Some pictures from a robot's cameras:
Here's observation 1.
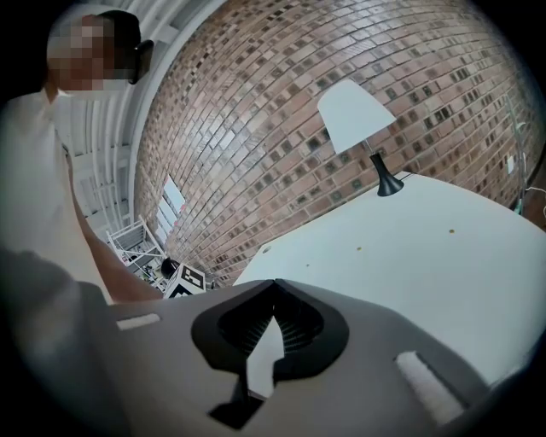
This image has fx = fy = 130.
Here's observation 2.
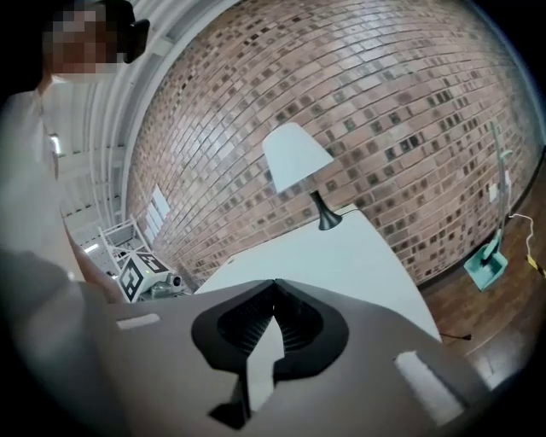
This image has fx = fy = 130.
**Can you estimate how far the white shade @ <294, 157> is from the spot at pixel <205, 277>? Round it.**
137 cm

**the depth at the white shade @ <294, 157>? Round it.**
33 cm

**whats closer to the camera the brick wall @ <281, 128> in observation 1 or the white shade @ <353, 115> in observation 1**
The white shade

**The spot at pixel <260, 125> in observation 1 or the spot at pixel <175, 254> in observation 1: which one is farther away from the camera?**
The spot at pixel <175, 254> in observation 1

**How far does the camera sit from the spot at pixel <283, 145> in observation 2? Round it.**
34 cm

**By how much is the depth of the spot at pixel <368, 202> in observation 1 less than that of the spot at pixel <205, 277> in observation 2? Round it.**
76 cm

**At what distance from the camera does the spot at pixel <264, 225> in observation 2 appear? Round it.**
69 cm

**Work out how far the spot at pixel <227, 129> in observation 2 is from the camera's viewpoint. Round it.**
57 cm

